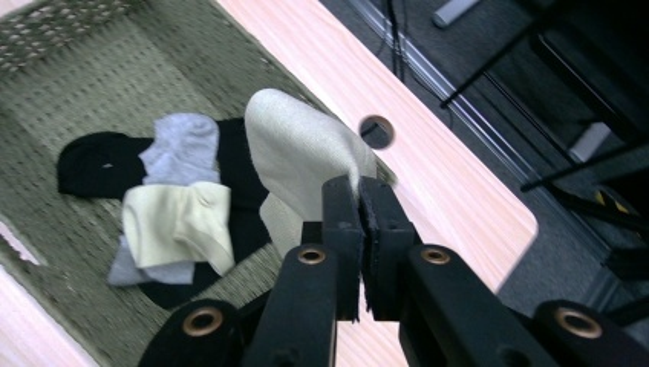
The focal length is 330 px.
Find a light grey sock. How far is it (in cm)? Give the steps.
Location: (179, 158)
Edge pixels: (178, 113), (180, 184)
Size in the image = √((180 − 178)² + (184 − 113)²) = 71 px
True size ≈ 8.0 cm
Distance from the camera = focal length × true size ÷ size in the image = 330 × 8.0 ÷ 71 = 37.2 cm
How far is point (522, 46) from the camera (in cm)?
135.0
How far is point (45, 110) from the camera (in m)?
0.364
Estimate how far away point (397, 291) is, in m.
0.080
